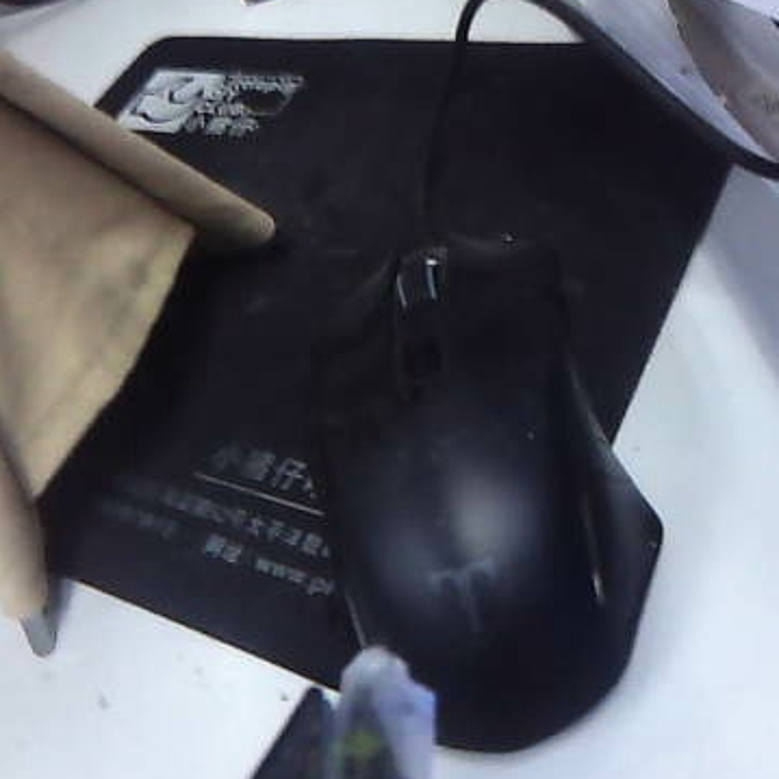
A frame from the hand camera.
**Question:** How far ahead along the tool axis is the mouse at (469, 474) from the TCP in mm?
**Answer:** That'd be 77 millimetres.

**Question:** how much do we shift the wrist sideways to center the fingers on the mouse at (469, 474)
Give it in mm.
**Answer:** It comes to 15 millimetres right.

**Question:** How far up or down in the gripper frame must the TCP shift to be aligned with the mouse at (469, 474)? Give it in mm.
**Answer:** You'd move 37 millimetres down.

